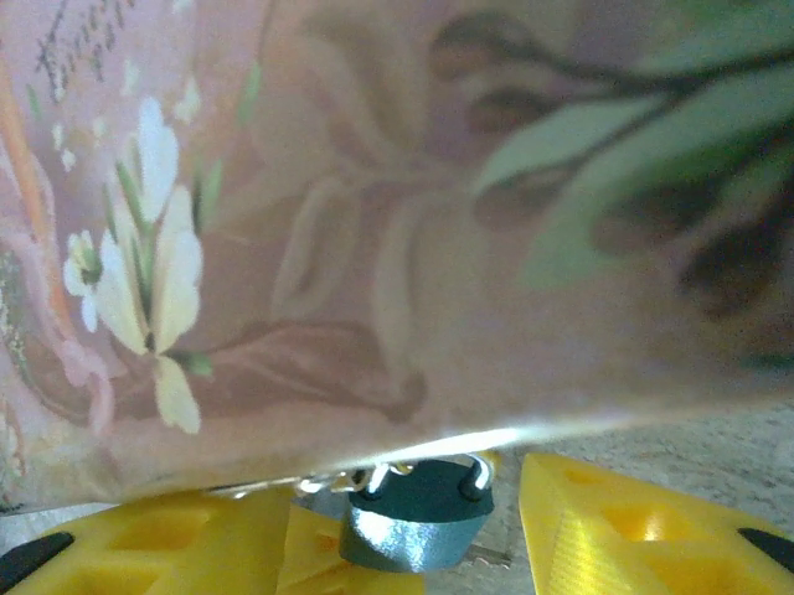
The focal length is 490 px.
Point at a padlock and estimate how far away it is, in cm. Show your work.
Position in the image: (414, 521)
Edges: (345, 513), (489, 513)
Size in pixels = 489 - 345 = 144 px
Actual size: about 2.9 cm
Distance from the camera = focal length * actual size / size in pixels = 490 * 2.9 / 144 = 9.9 cm
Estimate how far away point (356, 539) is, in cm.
9.8
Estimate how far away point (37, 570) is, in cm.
5.8
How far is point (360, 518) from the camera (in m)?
0.10
